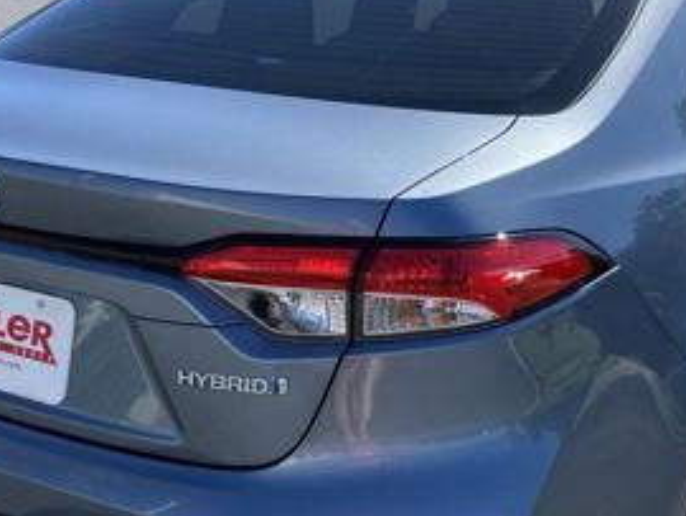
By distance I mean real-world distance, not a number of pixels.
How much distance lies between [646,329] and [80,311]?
0.97 m

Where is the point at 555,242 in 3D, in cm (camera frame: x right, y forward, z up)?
(35, 227, 2)

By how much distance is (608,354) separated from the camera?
2.32m

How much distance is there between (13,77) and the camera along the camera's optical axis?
114 inches

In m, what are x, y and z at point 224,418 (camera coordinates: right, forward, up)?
(-0.19, 2.21, -0.25)

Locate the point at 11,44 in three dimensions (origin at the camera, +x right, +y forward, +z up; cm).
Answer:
(-75, 324, 48)

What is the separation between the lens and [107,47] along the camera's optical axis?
3067 millimetres

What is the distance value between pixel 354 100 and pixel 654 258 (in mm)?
620

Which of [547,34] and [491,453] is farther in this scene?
[547,34]

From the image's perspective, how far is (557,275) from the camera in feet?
7.41

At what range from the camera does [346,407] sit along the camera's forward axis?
216cm

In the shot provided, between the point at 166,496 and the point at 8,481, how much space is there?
328 mm

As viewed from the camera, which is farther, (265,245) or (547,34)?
(547,34)

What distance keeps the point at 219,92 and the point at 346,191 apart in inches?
23.1

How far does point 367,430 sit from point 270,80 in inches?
33.7

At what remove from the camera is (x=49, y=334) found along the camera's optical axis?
2.38 meters

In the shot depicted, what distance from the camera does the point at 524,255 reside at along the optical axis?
7.28 feet

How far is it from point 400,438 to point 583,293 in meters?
0.40

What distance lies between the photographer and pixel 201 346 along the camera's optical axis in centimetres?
221

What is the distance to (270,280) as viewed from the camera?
2.16 m
